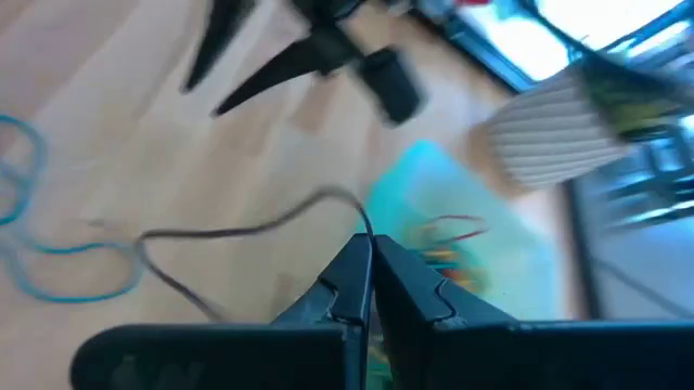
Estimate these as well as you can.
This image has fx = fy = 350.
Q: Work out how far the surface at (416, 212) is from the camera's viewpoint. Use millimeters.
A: 354
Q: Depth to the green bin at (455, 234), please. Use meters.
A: 0.364
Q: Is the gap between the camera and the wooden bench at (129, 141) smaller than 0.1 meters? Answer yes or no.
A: no
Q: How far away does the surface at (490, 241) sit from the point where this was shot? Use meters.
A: 0.364
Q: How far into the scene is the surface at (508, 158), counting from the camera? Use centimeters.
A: 46.1
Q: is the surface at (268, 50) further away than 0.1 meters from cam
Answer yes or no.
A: yes
